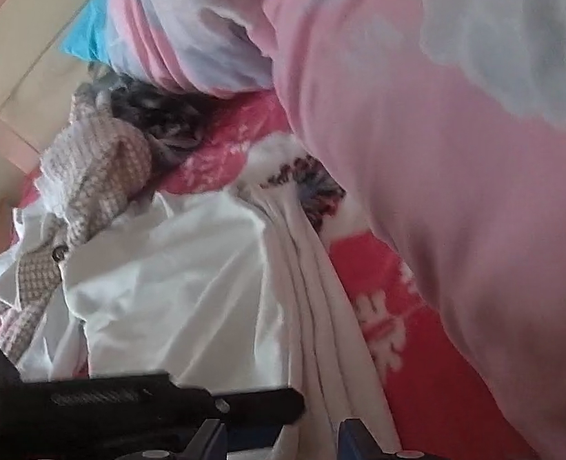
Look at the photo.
Straight-line distance, the surface at (201, 7) to the checked garment @ (94, 181): 0.324 m.
The surface at (201, 7) is at a depth of 0.389 m.
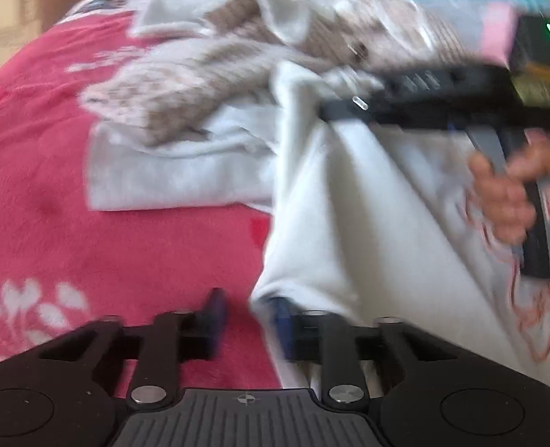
Straight-line distance, the surface at (292, 149) to the pink bed blanket @ (113, 247): 0.113 m.
The checked jacket @ (202, 73) is at a depth of 0.220 m.
